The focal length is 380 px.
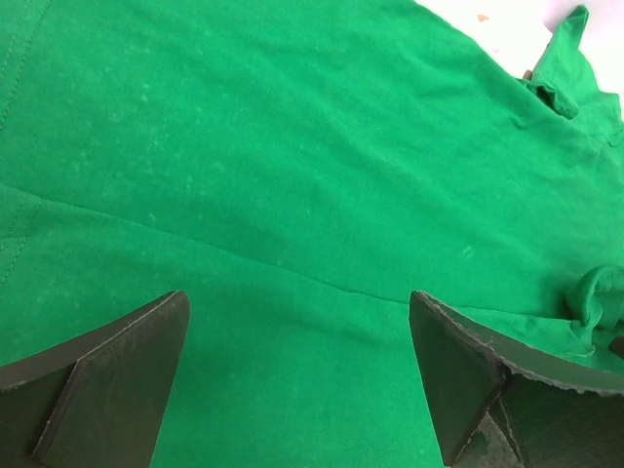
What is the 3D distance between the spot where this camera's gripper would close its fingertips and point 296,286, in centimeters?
6.7

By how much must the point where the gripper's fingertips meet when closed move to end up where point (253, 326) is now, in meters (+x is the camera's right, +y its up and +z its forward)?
(-0.026, -0.022, 0.051)

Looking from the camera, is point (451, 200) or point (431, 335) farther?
point (451, 200)

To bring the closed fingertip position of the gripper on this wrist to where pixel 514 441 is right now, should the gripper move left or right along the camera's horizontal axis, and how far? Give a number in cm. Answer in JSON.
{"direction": "right", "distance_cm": 4.6}

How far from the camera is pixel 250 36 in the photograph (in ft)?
0.766

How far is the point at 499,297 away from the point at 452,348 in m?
0.215

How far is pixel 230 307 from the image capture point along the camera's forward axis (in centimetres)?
19.6

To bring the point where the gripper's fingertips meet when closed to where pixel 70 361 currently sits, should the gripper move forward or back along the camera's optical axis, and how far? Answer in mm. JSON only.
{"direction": "back", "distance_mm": 68}

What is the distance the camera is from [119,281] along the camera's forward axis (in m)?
0.174

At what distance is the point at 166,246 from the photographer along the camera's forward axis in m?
0.187

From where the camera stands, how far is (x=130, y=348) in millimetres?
100

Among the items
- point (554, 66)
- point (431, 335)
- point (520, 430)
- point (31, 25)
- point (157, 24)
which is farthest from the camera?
point (554, 66)

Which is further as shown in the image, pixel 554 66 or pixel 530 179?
pixel 554 66

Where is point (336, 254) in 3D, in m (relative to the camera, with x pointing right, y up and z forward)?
(0.011, -0.011, 0.231)

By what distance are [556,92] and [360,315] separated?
306mm

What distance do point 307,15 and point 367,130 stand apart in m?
0.088

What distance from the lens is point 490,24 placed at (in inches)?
14.33

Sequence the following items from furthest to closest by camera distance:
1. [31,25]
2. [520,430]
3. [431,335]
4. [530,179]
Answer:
[530,179] > [31,25] > [431,335] > [520,430]

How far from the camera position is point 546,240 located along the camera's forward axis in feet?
1.097

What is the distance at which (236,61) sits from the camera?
0.740ft

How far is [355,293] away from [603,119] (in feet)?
1.278

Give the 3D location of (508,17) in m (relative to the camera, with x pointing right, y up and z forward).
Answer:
(0.194, 0.224, 0.382)

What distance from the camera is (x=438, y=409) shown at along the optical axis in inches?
4.49

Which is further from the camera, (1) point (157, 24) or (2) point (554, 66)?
(2) point (554, 66)

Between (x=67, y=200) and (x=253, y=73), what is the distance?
12.5 cm

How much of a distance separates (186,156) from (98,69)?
0.059 m

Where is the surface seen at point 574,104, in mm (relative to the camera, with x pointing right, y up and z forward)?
(255, 131, 373)
